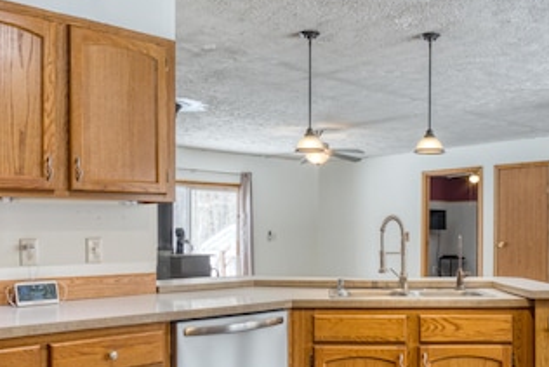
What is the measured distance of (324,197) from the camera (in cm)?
1005

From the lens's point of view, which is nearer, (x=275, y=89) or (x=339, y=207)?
(x=275, y=89)

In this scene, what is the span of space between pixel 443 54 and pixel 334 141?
12.8 feet

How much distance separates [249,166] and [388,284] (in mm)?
6151

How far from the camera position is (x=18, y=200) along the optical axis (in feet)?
8.81

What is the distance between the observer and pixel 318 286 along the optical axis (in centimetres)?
330

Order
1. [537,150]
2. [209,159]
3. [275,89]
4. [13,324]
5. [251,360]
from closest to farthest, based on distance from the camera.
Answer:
[13,324], [251,360], [275,89], [537,150], [209,159]

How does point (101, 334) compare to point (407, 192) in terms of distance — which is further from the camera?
point (407, 192)

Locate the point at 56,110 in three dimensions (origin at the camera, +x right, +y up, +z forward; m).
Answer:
(-0.87, 0.29, 2.57)

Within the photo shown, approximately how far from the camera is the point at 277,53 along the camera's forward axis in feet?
13.9

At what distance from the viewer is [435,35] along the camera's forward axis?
374 centimetres

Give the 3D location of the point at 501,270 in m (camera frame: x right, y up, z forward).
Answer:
(2.91, -1.11, 7.49)

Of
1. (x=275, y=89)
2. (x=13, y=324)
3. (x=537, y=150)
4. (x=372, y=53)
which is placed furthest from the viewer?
(x=537, y=150)

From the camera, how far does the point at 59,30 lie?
263cm

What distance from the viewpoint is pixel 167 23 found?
3050 millimetres

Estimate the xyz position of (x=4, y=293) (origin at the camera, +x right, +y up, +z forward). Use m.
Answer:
(-1.11, -0.46, 2.59)

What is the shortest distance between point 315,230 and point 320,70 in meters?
5.71

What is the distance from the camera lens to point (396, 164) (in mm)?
8991

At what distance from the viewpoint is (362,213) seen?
9408 millimetres

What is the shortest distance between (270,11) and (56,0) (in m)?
1.16

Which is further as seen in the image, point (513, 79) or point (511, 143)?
point (511, 143)

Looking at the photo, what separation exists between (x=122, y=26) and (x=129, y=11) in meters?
0.09

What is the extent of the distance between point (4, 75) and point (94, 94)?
1.15ft
